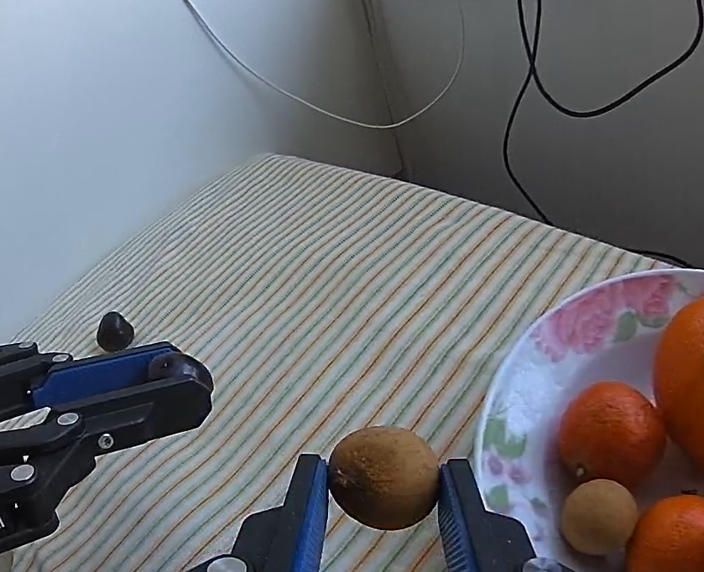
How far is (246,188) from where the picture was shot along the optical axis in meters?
0.44

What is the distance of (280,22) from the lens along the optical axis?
472mm

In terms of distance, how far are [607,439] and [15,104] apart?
436 mm

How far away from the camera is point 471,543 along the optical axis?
8.2 centimetres

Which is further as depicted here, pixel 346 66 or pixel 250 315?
pixel 346 66

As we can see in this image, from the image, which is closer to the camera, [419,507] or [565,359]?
[419,507]

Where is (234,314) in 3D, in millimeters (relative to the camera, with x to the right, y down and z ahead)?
(-72, 17, 312)

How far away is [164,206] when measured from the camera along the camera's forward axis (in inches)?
17.93

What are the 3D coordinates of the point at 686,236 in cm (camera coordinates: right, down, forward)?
(31.3, -5.5, 41.4)

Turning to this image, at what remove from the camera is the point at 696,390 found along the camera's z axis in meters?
0.14

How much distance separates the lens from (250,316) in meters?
0.31

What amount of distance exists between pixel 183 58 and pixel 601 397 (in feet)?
1.40

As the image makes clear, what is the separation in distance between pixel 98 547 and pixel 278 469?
99 millimetres

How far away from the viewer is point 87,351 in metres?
0.33

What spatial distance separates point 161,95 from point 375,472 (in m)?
0.41

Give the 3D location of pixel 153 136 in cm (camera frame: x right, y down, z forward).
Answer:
(-17.5, -13.6, 42.5)

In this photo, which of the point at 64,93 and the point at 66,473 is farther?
the point at 64,93

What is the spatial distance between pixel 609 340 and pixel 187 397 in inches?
6.53

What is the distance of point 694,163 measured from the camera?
37.1 centimetres

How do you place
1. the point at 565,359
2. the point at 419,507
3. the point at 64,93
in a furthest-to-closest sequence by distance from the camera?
1. the point at 64,93
2. the point at 565,359
3. the point at 419,507

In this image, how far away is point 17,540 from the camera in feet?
0.32

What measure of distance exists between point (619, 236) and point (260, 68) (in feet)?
1.29

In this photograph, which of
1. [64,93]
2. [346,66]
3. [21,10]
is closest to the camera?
[21,10]
